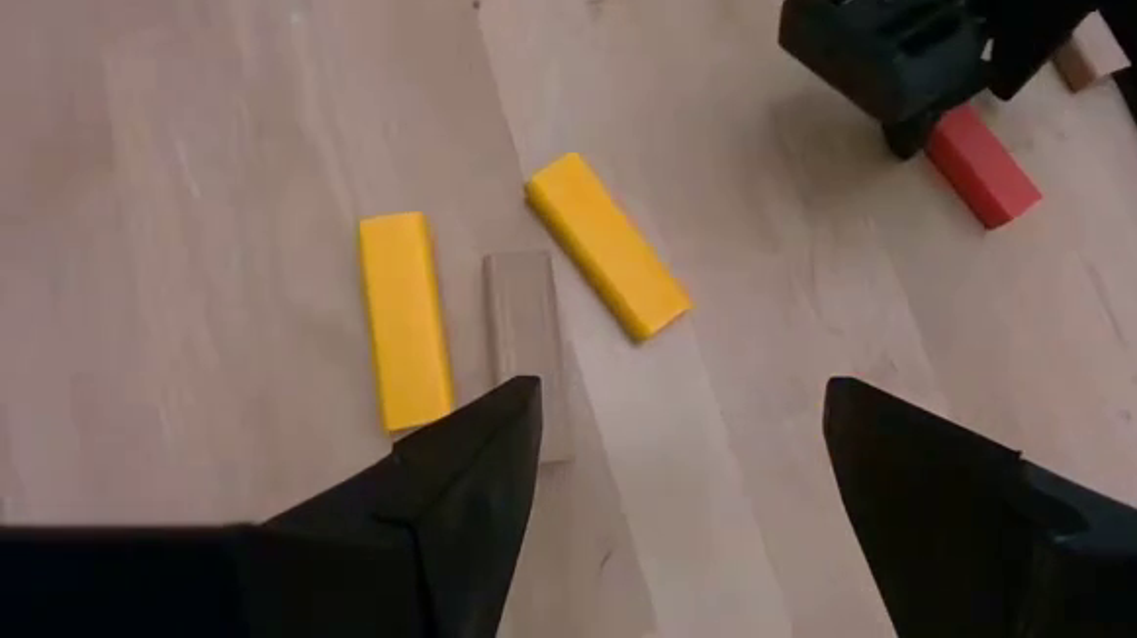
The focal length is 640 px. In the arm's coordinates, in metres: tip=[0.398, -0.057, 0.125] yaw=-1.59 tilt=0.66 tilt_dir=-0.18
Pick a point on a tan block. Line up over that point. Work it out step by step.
Tan block: pixel (523, 333)
Spot straight below the gripper: (617, 440)
Offset right in the image ≈ -0.035 m
Offset up in the image ≈ 0.036 m
Image right, in the arm's axes = (cos(yaw), sin(yaw)) = (cos(-1.59), sin(-1.59)) = (-0.019, -1.000)
Image up, in the arm's axes = (-sin(yaw), cos(yaw)) = (1.000, -0.019)
Move = offset right × image right + offset up × image up = -0.035 × (-0.019, -1.000) + 0.036 × (1.000, -0.019) = (0.037, 0.034) m
Goal = tip + move = (0.398, -0.057) + (0.037, 0.034) = (0.435, -0.023) m
Length of the move = √(0.037² + 0.034²) = 0.050 m
Already lined up (within 0.02 m)? 0.050 ≥ 0.02, so no
